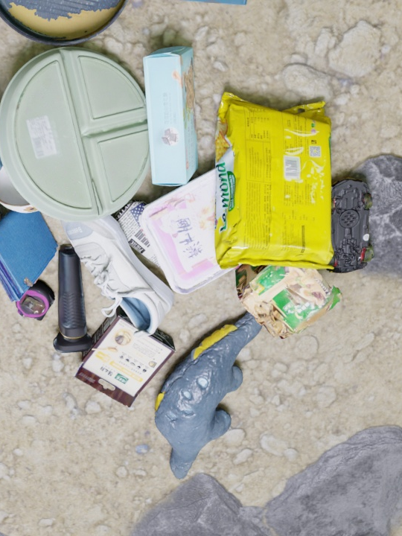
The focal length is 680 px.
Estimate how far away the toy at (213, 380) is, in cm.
111.6
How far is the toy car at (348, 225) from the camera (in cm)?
101.3
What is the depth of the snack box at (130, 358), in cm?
109.0
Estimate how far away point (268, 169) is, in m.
0.880
